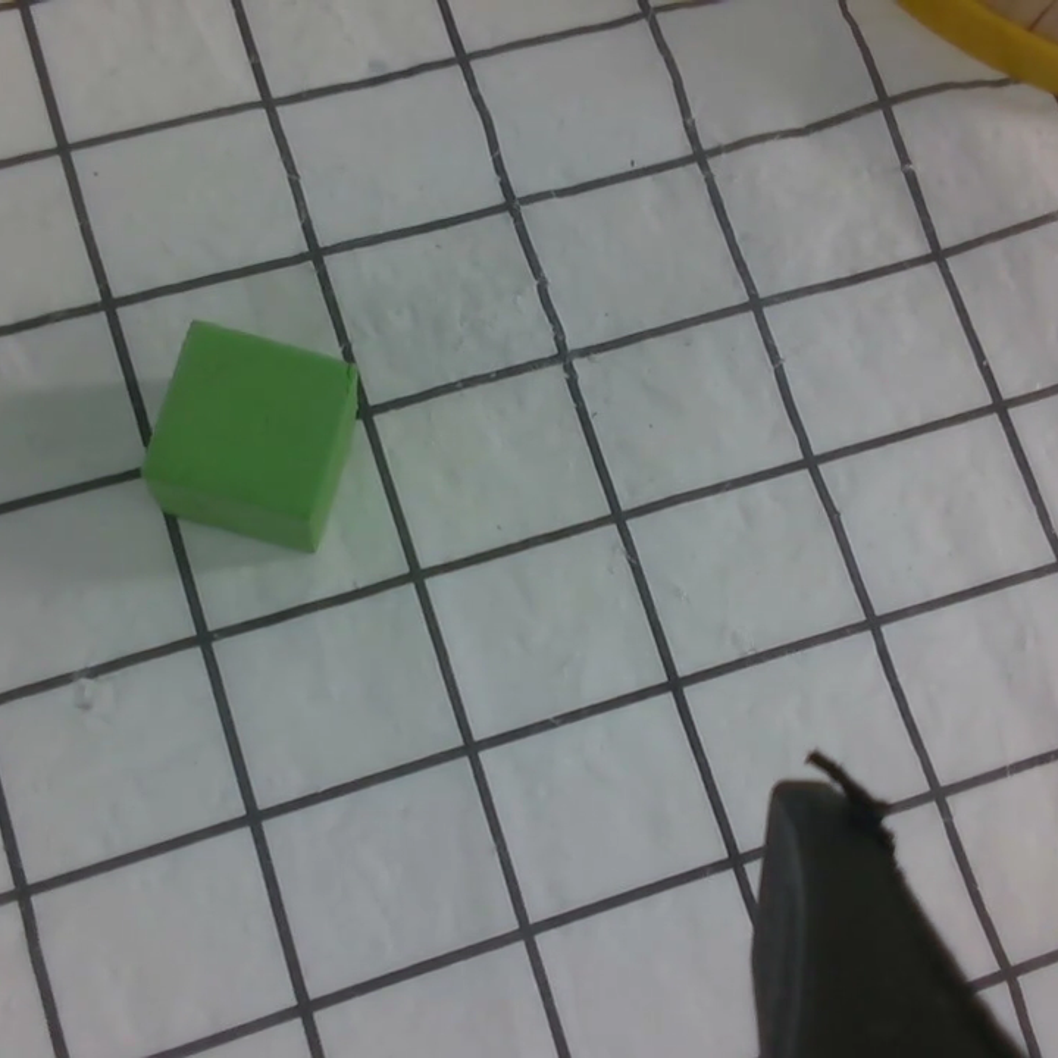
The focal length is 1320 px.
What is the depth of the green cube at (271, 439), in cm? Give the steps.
True span ~ 3.8 cm
Opposite edges: (159, 409), (346, 460)
Span in the image = sqrt((346 - 159)**2 + (460 - 409)**2) = 194 px
Depth = focal length * true span / span in the image = 1320 * 3.8 / 194 = 25.9 cm
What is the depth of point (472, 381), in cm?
30.7
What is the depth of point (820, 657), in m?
0.301
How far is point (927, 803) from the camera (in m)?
0.296
